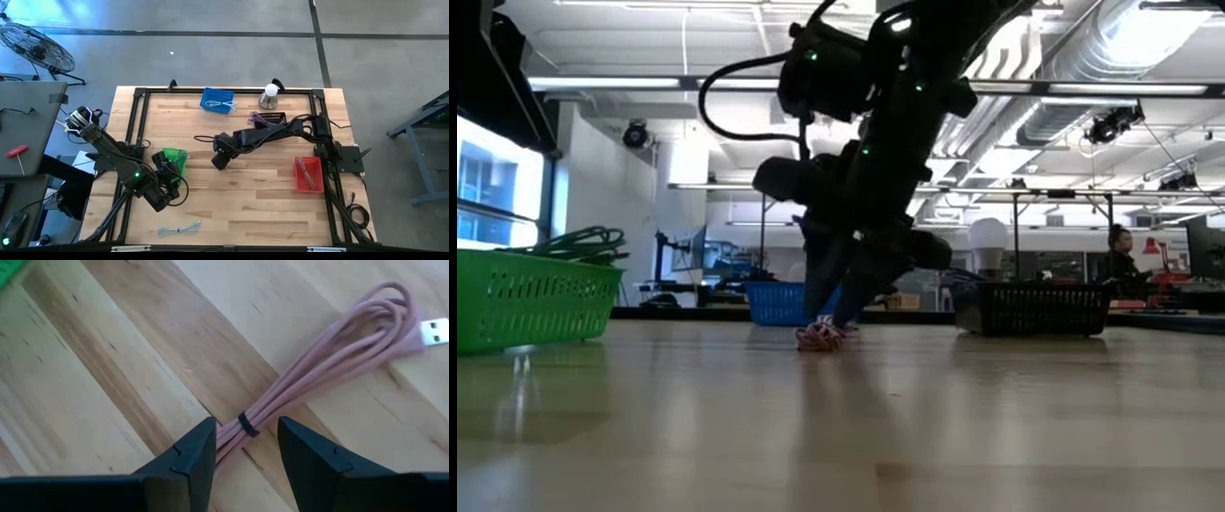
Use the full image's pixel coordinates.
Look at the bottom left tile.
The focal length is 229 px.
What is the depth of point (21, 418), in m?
0.163
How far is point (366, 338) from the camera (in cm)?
10.8
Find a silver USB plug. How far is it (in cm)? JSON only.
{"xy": [434, 330], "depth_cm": 10.9}
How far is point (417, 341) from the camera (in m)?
0.109
